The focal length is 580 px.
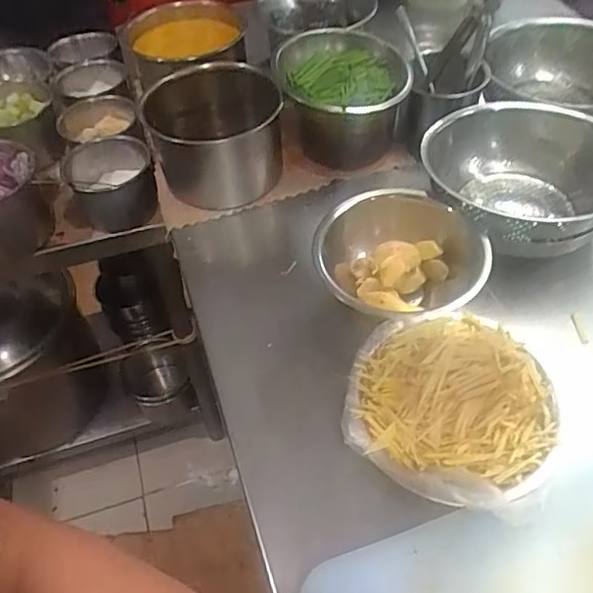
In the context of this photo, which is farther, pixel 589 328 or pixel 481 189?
pixel 481 189

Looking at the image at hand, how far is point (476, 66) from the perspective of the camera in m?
0.757

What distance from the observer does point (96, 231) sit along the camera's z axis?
32.88 inches

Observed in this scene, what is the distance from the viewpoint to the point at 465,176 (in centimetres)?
71.3

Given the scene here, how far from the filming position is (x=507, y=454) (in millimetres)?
434

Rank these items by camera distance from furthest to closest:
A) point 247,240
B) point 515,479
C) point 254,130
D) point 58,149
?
point 58,149 → point 247,240 → point 254,130 → point 515,479

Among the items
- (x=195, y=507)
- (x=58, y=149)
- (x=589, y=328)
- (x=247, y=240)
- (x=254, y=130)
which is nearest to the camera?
(x=589, y=328)

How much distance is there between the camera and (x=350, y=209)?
63.5 centimetres

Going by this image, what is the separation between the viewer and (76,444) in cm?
131.4

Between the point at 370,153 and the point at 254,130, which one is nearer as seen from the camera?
the point at 254,130

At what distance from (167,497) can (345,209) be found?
3.394 feet

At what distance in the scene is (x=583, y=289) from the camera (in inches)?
24.69

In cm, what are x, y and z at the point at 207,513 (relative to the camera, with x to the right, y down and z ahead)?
(-21.1, 51.6, 138.2)

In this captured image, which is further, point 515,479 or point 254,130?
point 254,130

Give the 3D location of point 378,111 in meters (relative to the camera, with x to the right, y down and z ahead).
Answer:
(0.098, -0.223, 0.697)

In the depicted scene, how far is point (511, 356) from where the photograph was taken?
0.436m

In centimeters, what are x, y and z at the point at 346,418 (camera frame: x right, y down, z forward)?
(4.0, 9.7, 46.3)

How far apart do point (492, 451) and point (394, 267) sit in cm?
20.6

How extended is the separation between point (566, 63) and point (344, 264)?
0.481m

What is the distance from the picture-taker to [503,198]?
724mm

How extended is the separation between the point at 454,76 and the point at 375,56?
0.120 meters

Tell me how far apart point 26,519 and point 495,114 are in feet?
2.072

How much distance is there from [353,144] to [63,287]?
28.80 inches
